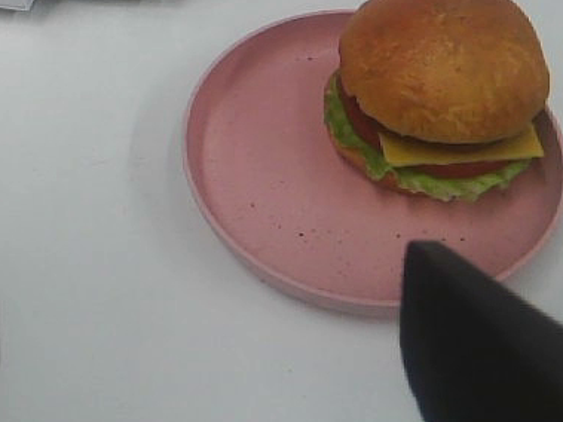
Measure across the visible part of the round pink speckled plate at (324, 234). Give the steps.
Physical span ≈ 20.4 cm
Edge pixels: (195, 91), (529, 257)
Apparent span = √((529 - 195)² + (257 - 91)²) = 373 px
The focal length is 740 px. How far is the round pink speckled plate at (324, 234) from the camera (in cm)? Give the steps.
Distance from the camera = focal length · physical span / apparent span = 740 · 20.4 / 373 = 40.5 cm
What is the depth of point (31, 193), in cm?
43.9
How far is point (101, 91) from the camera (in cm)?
49.1
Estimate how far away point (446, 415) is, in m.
0.105
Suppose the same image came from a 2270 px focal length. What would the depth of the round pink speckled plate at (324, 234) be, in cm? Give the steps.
Distance from the camera = focal length · physical span / apparent span = 2270 · 20.4 / 373 = 124.2 cm
